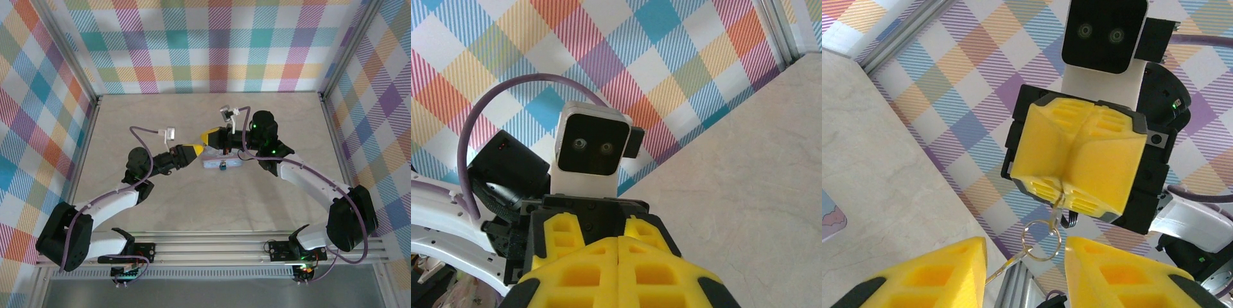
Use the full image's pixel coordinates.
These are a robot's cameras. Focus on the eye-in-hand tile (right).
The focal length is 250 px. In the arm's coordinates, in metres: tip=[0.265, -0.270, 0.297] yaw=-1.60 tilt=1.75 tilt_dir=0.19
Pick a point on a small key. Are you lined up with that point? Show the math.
Small key: pixel (1061, 204)
Spot straight below the gripper: (1025, 250)
Offset right in the image ≈ -0.001 m
Offset up in the image ≈ 0.010 m
Image right, in the arm's axes = (cos(yaw), sin(yaw)) = (cos(-1.60), sin(-1.60)) = (-0.029, -1.000)
Image up, in the arm's axes = (-sin(yaw), cos(yaw)) = (1.000, -0.029)
Move = offset right × image right + offset up × image up = -0.001 × (-0.029, -1.000) + 0.010 × (1.000, -0.029) = (0.010, 0.001) m
New position = tip + move = (0.265, -0.270) + (0.010, 0.001) = (0.275, -0.269) m
Length of the move = √(0.010² + 0.001²) = 0.010 m
Lined up (within 0.02 m)? 0.010 < 0.02, so yes
